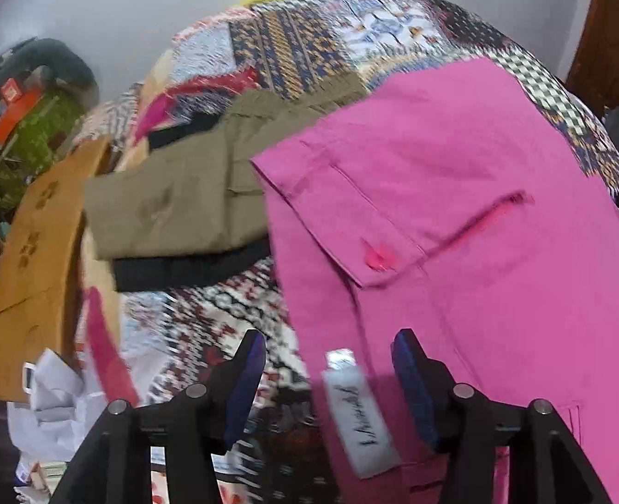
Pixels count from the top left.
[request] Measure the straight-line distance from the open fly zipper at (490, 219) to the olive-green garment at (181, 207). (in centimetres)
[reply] 24.9 cm
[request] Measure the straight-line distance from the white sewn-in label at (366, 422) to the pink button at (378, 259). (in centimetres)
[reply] 8.3 cm
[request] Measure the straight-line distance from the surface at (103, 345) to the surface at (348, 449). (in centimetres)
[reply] 23.1 cm
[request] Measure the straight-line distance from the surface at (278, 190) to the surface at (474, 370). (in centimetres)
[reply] 17.1 cm
